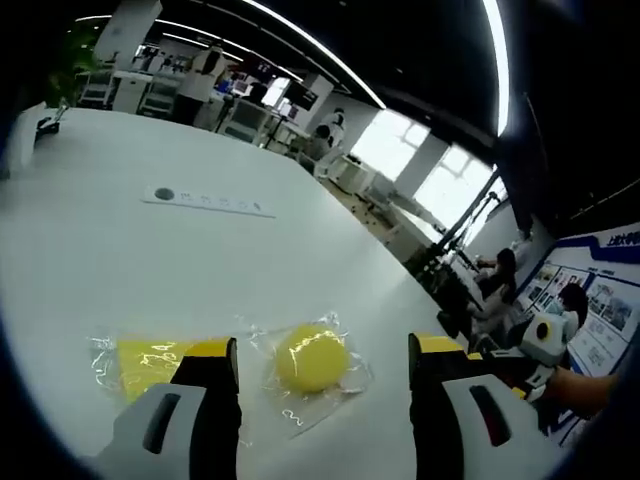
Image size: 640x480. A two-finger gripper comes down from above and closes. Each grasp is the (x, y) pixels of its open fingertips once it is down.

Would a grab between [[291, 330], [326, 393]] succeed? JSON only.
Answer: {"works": true}

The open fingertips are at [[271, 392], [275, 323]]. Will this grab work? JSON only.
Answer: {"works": false, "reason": "slips"}

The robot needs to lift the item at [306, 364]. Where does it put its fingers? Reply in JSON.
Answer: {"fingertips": [[284, 333], [332, 389]]}

